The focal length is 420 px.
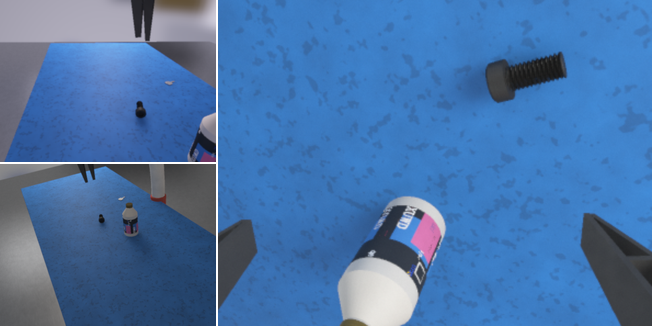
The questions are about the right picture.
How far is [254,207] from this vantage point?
50.2 centimetres

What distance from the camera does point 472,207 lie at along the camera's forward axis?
40.9cm

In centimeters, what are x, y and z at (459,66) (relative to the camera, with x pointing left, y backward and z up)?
(-2.0, -34.1, 7.8)

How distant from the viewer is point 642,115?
31.9 cm

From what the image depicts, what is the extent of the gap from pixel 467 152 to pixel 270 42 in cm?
20.0

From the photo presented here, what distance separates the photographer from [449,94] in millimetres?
356

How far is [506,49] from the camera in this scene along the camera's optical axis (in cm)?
32.3

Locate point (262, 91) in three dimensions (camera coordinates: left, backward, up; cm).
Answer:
(16.6, -41.1, 6.9)

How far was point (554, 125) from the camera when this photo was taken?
34.3 centimetres

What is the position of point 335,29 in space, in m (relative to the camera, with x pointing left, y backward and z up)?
(0.083, -0.356, 0.111)

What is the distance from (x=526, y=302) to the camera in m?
0.455

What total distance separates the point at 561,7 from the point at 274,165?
32.6 cm

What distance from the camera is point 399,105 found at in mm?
375

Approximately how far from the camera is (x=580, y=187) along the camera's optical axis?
0.365 m
